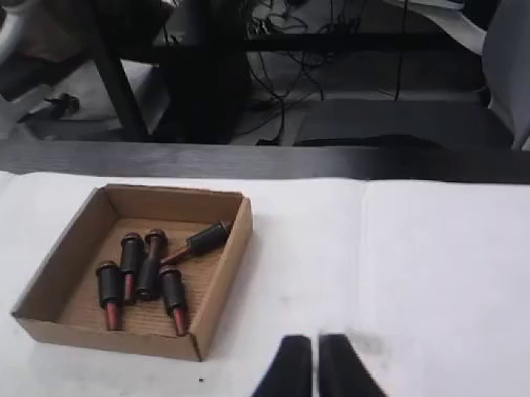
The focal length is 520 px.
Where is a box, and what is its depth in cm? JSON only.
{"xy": [112, 335], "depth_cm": 39.7}
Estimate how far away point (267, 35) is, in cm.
213.1
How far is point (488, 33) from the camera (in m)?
1.024
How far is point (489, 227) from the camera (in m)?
0.482
